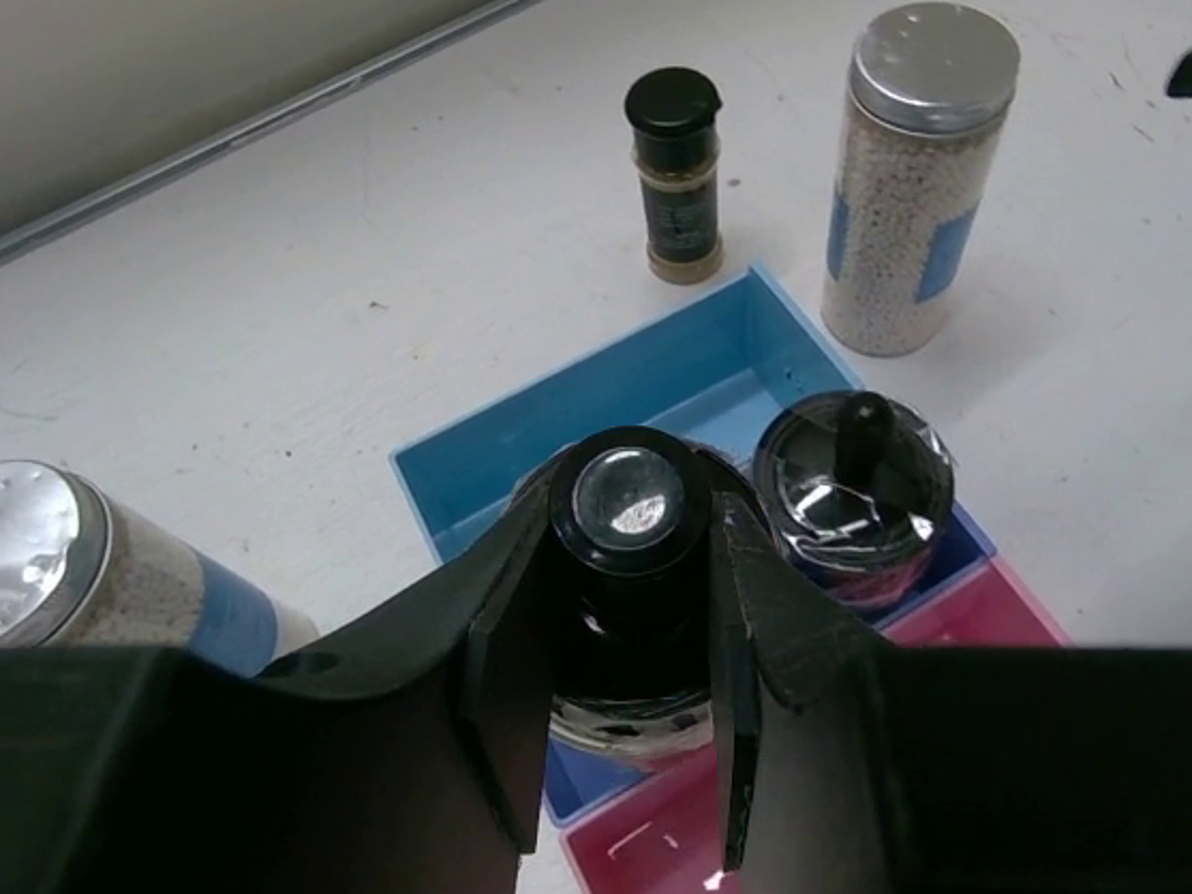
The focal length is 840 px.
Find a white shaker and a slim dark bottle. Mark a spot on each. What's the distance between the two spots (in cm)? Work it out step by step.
White shaker: pixel (936, 65), depth ≈ 28.9 cm
Slim dark bottle: pixel (670, 103), depth ≈ 35.6 cm
Offset in the image plane ≈ 9.2 cm
Depth offset = 35.6 − 28.9 = 6.7 cm
Straight-line distance = √(offset in the image plane² + depth offset²) = √(9.2² + 6.7²) = 11.4 cm
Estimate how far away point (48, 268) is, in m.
0.482
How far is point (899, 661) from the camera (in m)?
0.038
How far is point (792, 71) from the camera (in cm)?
51.2
